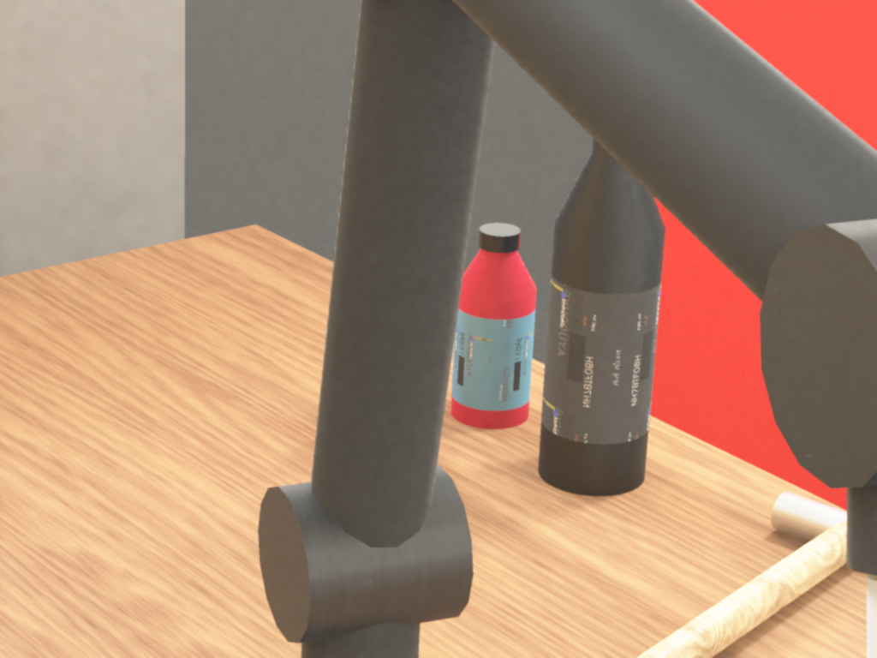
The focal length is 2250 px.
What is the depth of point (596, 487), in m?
1.564
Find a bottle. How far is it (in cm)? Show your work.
Pixel: (601, 332)
Edge pixels: (548, 313), (656, 322)
Size in pixels = sqrt((656 - 548)^2 + (322 - 313)^2) = 108 px
Real size: about 7.4 cm
Distance = focal length * real size / size in pixels = 2250 * 7.4 / 108 = 154.2 cm
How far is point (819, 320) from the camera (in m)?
0.684
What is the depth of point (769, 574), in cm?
141.3
